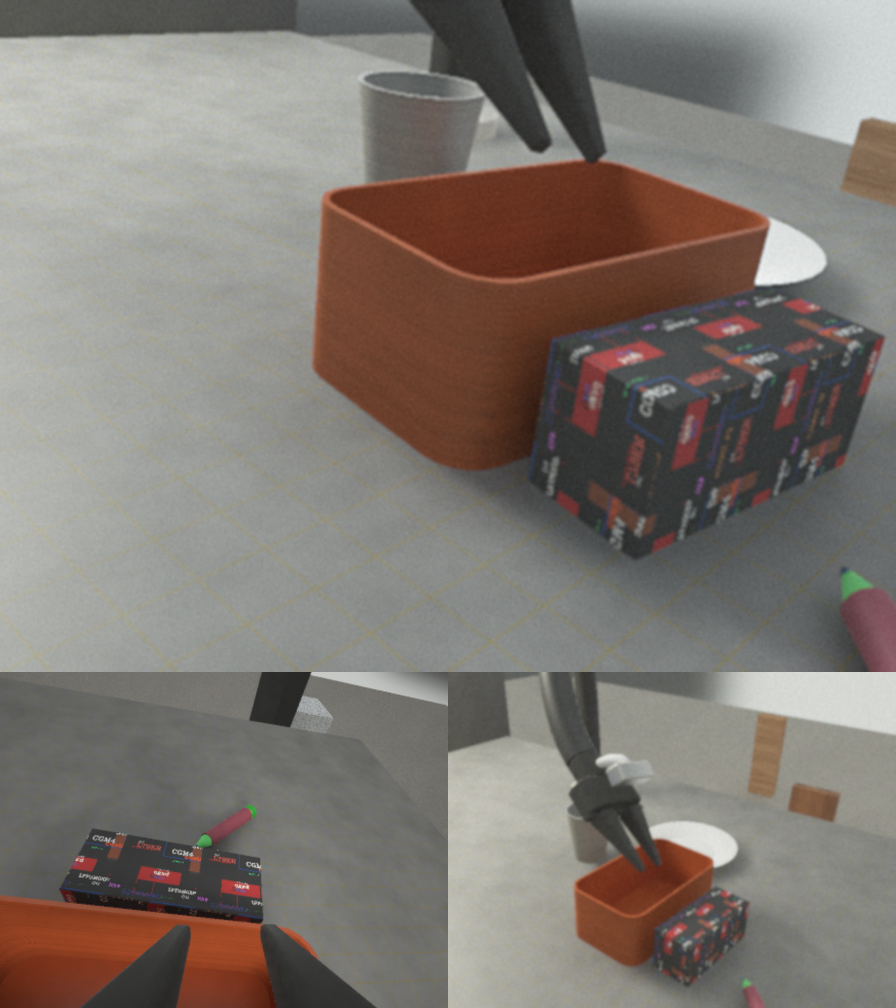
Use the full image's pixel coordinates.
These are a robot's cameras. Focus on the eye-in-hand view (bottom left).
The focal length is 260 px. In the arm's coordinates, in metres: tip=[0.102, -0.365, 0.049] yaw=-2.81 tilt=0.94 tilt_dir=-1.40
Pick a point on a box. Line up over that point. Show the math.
Box: at (164, 879)
Going straight down, the gripper lands at: (193, 998)
Error right in the picture ~ -0.031 m
Error up in the picture ~ 0.063 m
Picture right, in the arm's axes = (cos(yaw), sin(yaw)) = (cos(-2.81), sin(-2.81)) = (-0.946, -0.326)
Picture up, in the arm's axes = (-sin(yaw), cos(yaw)) = (0.326, -0.946)
Move = error right * picture right + error up * picture up = -0.031 * (-0.946, -0.326) + 0.063 * (0.326, -0.946) = (0.050, -0.049) m
Target = tip + move = (0.102, -0.365) + (0.050, -0.049) = (0.152, -0.414) m
Distance to move = sqrt(0.050**2 + (-0.049)**2) = 0.070 m
Lined up before moving (within 0.02 m)? 0.070 >= 0.02, so no
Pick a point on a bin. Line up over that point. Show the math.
Bin: at (83, 951)
Going straight down, the gripper lands at: (193, 998)
Error right in the picture ~ -0.081 m
Error up in the picture ~ 0.025 m
Picture right, in the arm's axes = (cos(yaw), sin(yaw)) = (cos(-2.81), sin(-2.81)) = (-0.946, -0.326)
Picture up, in the arm's axes = (-sin(yaw), cos(yaw)) = (0.326, -0.946)
Move = error right * picture right + error up * picture up = -0.081 * (-0.946, -0.326) + 0.025 * (0.326, -0.946) = (0.085, 0.003) m
Target = tip + move = (0.102, -0.365) + (0.085, 0.003) = (0.187, -0.362) m
Distance to move = sqrt(0.085**2 + 0.003**2) = 0.085 m
Lined up before moving (within 0.02 m)? 0.085 >= 0.02, so no
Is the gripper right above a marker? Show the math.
Marker: at (227, 826)
Going straight down, the gripper lands at: (193, 998)
Error right in the picture ~ 0.025 m
Error up in the picture ~ 0.178 m
Picture right, in the arm's axes = (cos(yaw), sin(yaw)) = (cos(-2.81), sin(-2.81)) = (-0.946, -0.326)
Picture up, in the arm's axes = (-sin(yaw), cos(yaw)) = (0.326, -0.946)
Move = error right * picture right + error up * picture up = 0.025 * (-0.946, -0.326) + 0.178 * (0.326, -0.946) = (0.034, -0.177) m
Target = tip + move = (0.102, -0.365) + (0.034, -0.177) = (0.136, -0.542) m
Distance to move = sqrt(0.034**2 + (-0.177)**2) = 0.180 m
Lined up (within 0.02 m)? 0.180 >= 0.02, so no
